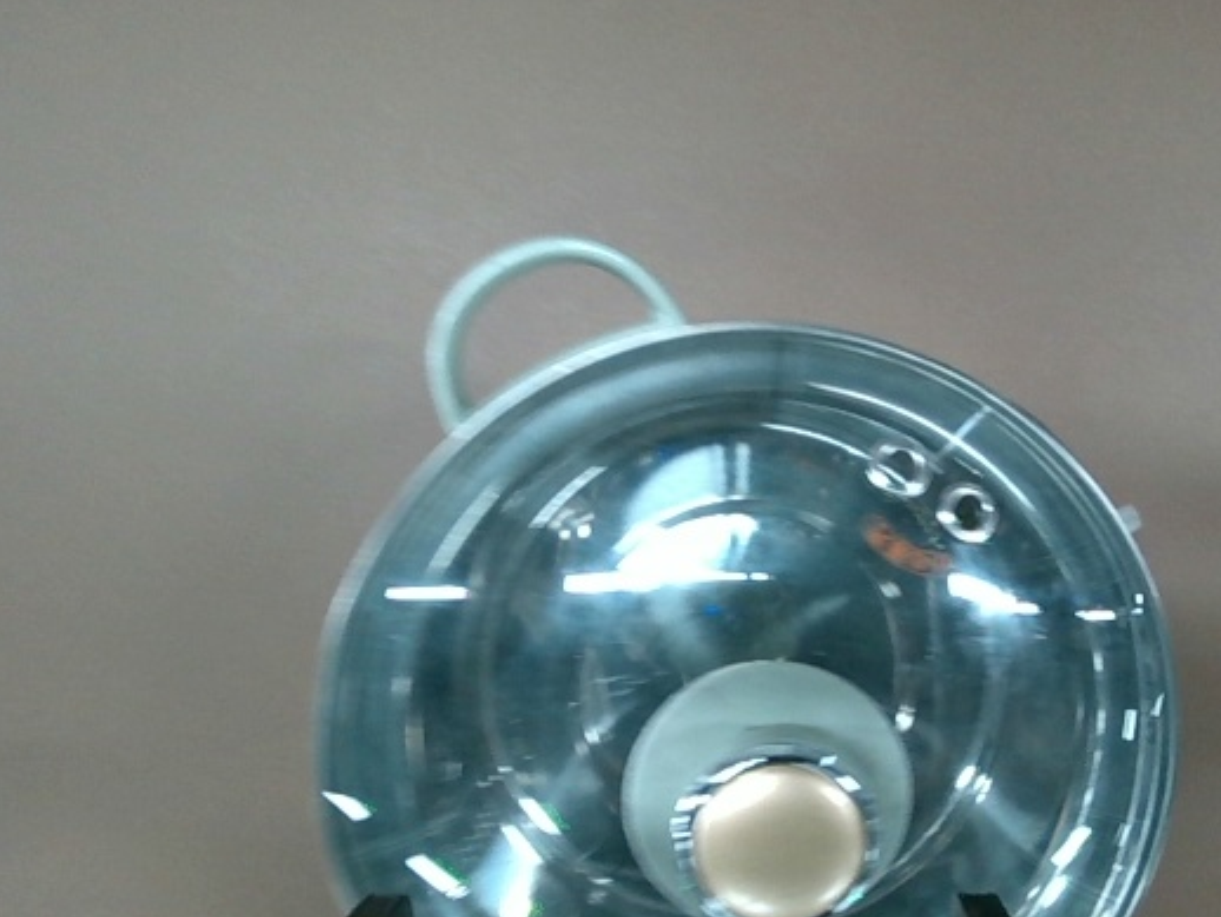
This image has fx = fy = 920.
**Question:** Ignore everything else; how wide is the round shiny knob at column 779, row 835 in centimeters? Number only.
**Answer:** 3.6

**Question:** Can you tell how far the round shiny knob at column 779, row 835 is from the camera in centimeters? Number only.
**Answer:** 19.6

